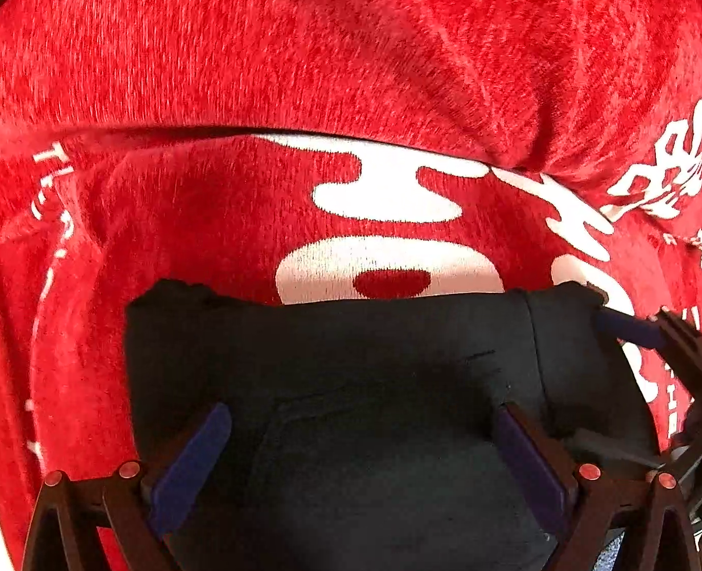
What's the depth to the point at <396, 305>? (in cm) 12.2
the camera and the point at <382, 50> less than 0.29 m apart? yes
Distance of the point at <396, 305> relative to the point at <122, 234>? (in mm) 163
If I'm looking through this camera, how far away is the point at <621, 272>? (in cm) 25.6
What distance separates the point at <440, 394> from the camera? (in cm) 11.6
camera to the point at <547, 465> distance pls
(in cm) 6.5
